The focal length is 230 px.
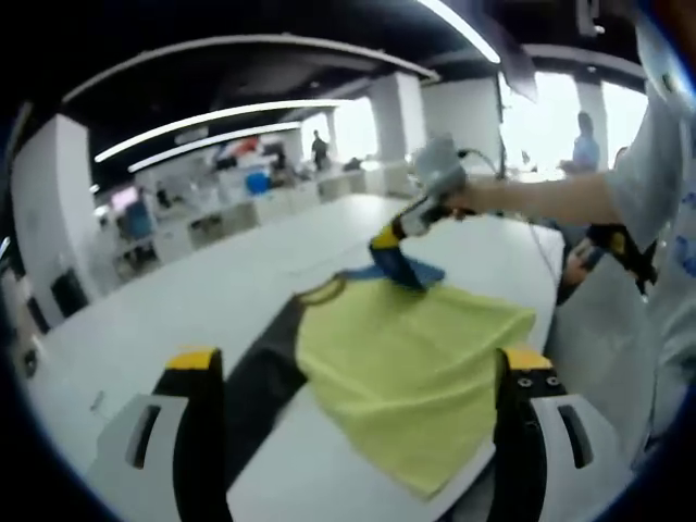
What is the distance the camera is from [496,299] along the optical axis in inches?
15.62

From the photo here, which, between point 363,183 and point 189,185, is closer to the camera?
point 363,183

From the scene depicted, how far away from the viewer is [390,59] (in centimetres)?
292.6

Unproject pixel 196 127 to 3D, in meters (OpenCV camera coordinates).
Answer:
(-4.107, -3.257, 4.184)

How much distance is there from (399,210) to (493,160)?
4430mm

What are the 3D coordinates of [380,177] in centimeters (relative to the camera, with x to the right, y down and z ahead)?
(35.6, -118.4, 340.2)

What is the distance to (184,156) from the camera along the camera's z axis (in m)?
4.601

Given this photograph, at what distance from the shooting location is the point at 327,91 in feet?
14.431

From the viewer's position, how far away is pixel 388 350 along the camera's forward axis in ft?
1.106

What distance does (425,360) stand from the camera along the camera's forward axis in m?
0.306

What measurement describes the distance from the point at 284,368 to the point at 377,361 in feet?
0.476

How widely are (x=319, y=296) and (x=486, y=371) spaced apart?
1.186 feet

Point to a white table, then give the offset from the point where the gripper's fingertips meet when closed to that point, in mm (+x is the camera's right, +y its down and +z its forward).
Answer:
(218,283), offset (-412, 34, 476)

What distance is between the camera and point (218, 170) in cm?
510.6

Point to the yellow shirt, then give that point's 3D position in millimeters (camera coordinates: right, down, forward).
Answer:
[412, 369], at (80, 163, 296)

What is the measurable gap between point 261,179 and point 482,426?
106.23 inches

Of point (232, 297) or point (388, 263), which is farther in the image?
point (232, 297)

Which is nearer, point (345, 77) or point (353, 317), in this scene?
point (353, 317)

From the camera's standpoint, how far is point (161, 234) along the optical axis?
5.349 feet
